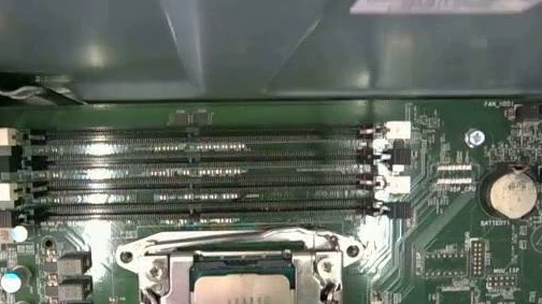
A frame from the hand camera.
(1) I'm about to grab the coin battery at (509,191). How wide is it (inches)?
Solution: 0.8 inches
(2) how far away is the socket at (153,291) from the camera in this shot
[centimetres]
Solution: It's 17.7 centimetres away.
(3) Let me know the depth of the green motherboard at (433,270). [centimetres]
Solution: 18.4 centimetres.
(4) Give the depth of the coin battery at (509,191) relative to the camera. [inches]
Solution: 6.9 inches from the camera.
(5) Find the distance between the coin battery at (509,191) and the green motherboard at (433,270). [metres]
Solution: ~0.045 metres
